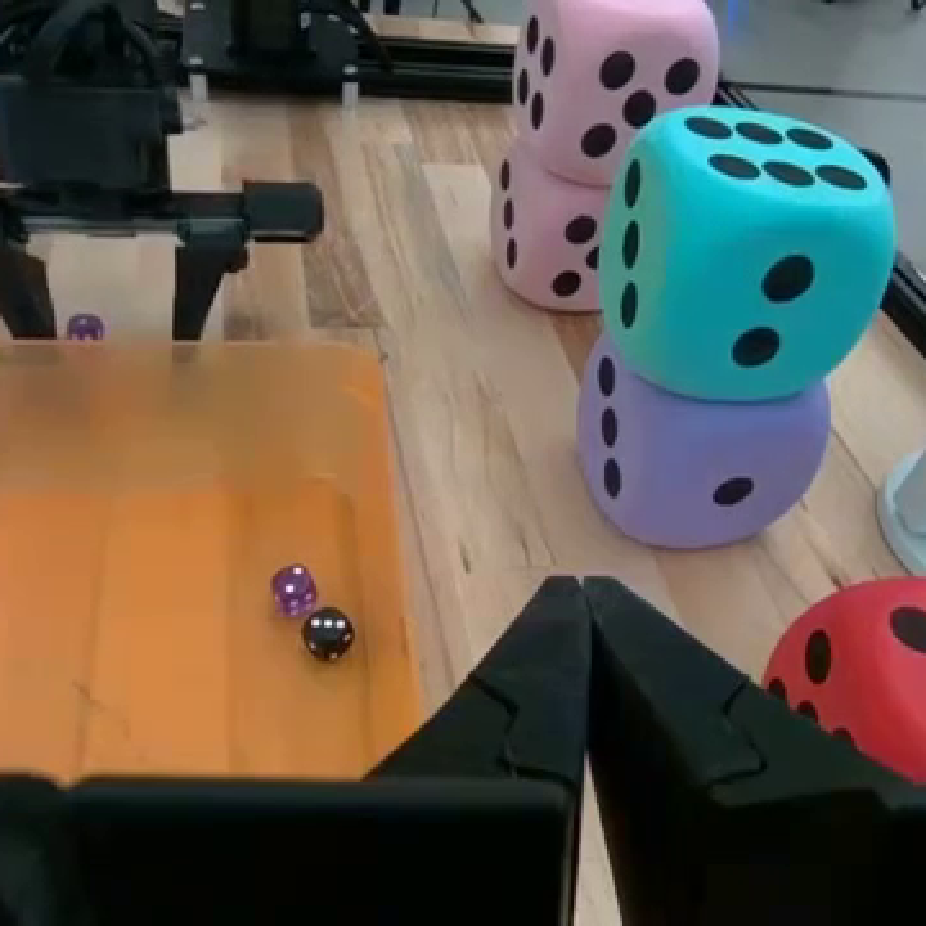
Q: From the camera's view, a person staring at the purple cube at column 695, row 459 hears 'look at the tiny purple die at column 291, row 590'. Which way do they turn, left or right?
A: left
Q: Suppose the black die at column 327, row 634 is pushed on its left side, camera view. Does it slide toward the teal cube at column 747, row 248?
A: yes
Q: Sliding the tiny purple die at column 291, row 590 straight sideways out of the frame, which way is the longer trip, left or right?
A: right
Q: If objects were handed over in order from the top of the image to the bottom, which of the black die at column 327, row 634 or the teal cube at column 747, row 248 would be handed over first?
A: the teal cube
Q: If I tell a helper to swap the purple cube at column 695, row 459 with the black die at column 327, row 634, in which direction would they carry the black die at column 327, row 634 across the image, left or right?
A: right
